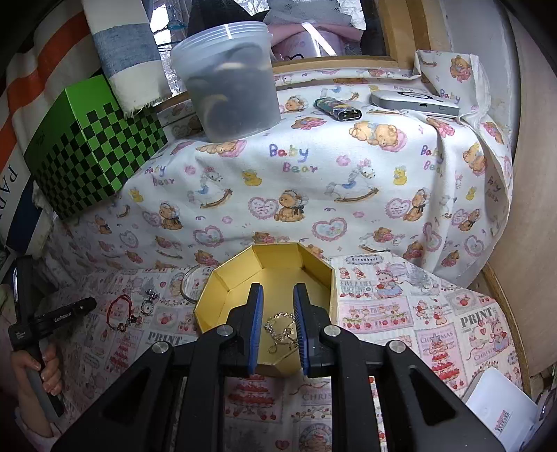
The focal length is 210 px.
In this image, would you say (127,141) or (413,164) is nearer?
(413,164)

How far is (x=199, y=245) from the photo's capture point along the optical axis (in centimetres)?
23.9

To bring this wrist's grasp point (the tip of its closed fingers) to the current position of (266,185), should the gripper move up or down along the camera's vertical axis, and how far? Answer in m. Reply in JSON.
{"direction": "up", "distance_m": 0.079}

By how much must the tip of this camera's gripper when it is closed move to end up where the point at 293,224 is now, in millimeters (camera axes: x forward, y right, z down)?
(84, 14, -46)

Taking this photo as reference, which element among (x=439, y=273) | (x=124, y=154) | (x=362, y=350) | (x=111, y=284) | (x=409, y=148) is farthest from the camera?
(x=111, y=284)

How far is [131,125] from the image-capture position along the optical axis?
0.600 ft

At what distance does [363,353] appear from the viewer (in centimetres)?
6.3

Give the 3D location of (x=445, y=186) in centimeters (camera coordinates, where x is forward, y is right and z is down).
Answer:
(14.7, 15.2, -4.4)

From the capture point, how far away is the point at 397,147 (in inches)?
5.64

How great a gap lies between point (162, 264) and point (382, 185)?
0.30 m

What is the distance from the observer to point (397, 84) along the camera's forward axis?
19.1 centimetres

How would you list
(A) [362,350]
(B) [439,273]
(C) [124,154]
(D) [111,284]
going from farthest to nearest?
(D) [111,284], (B) [439,273], (C) [124,154], (A) [362,350]

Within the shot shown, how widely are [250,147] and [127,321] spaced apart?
26.2cm

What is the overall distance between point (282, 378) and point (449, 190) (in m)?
0.22

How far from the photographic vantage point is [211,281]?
199mm

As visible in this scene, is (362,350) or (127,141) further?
(127,141)

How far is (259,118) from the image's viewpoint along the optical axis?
0.17 m

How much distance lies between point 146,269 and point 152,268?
0.01 meters

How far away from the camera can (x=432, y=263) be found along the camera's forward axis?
0.20 meters

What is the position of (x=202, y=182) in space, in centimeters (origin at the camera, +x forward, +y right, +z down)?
(18.4, -7.0, -4.8)

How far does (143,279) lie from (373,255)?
317 mm

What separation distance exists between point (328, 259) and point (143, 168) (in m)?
0.23

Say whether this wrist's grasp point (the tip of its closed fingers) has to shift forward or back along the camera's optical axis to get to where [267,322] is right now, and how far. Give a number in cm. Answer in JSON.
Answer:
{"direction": "forward", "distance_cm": 5.8}

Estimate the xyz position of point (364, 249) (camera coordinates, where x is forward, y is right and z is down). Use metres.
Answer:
(0.231, 0.099, 0.017)

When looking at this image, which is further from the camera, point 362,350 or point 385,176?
point 385,176

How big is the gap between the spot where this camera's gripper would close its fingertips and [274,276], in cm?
10.0

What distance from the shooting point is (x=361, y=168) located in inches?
6.17
